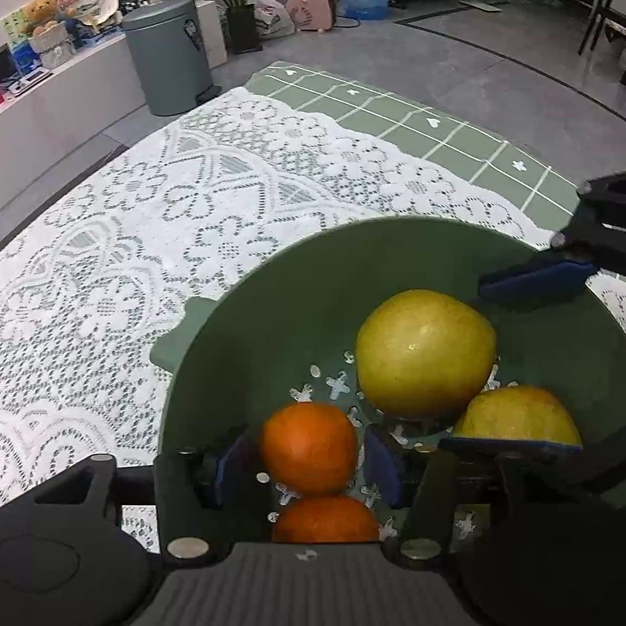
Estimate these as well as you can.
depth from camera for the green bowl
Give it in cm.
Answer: 16.2 centimeters
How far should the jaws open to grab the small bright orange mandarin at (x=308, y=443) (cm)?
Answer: 4.0 centimeters
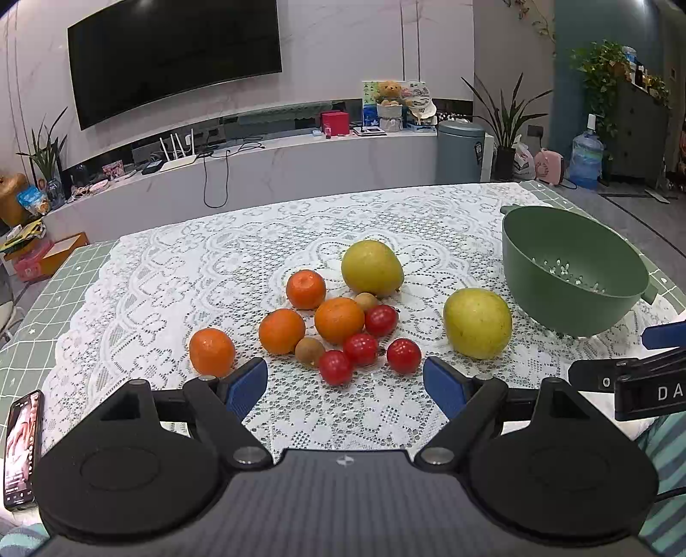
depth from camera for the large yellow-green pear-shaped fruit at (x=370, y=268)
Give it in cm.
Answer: 33.1 centimeters
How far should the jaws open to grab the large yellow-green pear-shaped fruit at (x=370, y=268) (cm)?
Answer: 6.7 centimeters
